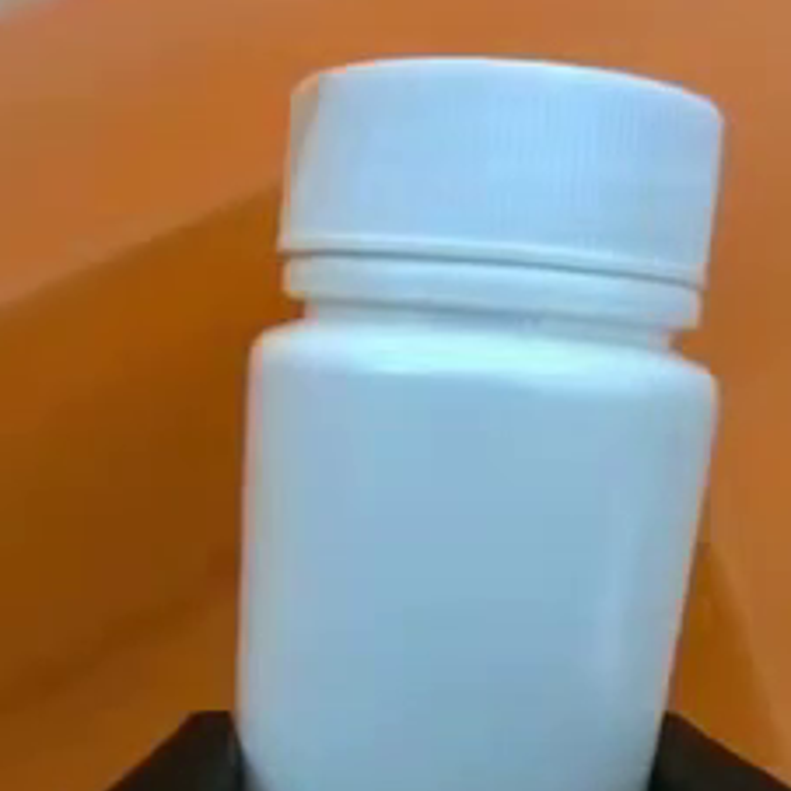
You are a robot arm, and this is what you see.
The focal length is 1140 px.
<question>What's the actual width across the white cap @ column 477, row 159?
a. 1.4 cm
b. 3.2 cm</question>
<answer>a</answer>
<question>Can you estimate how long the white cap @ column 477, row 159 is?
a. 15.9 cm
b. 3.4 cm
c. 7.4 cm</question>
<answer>b</answer>
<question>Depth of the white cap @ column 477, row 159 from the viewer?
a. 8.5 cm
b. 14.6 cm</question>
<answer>a</answer>
